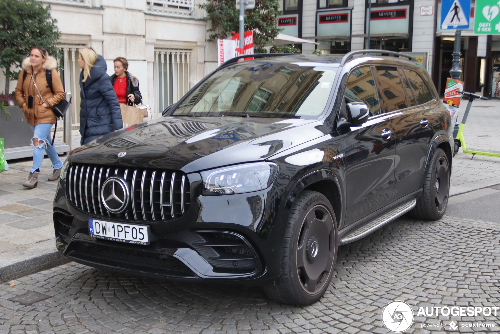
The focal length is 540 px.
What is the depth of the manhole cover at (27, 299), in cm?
380.5
